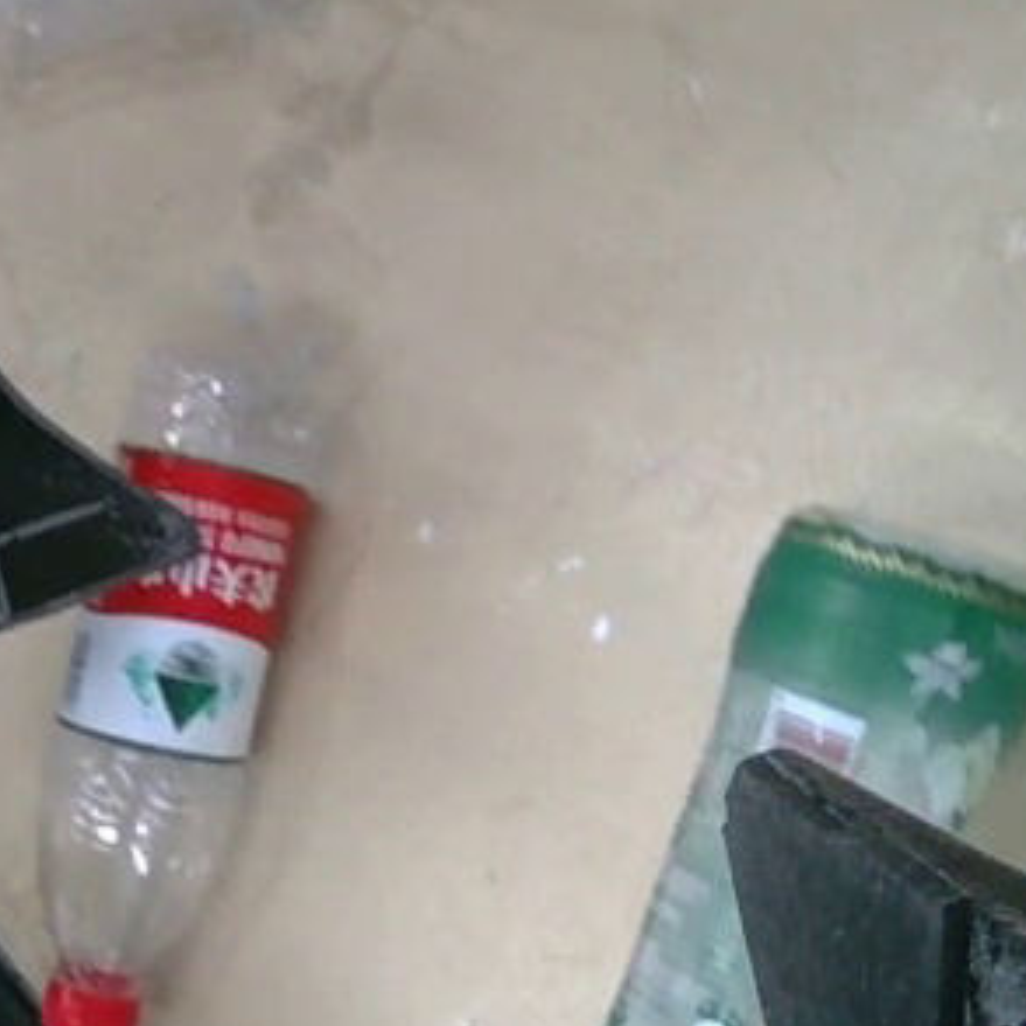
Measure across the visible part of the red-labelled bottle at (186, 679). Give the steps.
Actual size ≈ 6.2 cm
Edges: (74, 653), (264, 698)
Apparent size = √((264 − 74)² + (698 − 653)²) = 195 px
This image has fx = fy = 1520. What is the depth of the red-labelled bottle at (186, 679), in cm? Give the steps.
Distance from the camera = focal length × actual size ÷ apparent size = 1520 × 6.2 ÷ 195 = 48.3 cm
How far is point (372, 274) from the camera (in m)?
0.50
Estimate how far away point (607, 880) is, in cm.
41.6
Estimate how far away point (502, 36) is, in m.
0.48
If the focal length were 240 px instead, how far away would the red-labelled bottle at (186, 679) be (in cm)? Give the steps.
Distance from the camera = focal length × actual size ÷ apparent size = 240 × 6.2 ÷ 195 = 7.6 cm
